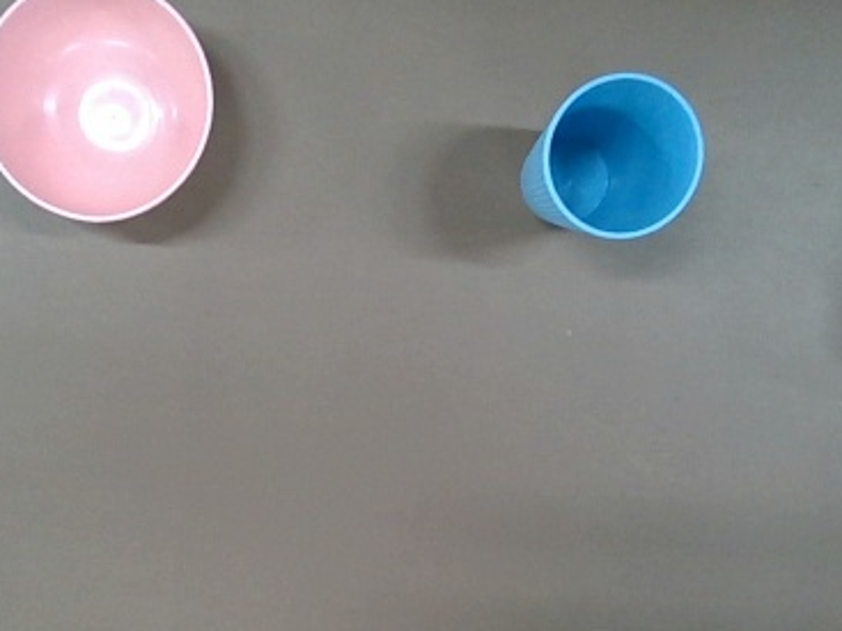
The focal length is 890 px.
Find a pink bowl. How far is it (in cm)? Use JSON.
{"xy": [95, 92], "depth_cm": 54.1}
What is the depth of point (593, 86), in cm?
45.4
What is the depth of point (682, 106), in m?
0.45
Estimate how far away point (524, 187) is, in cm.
54.6
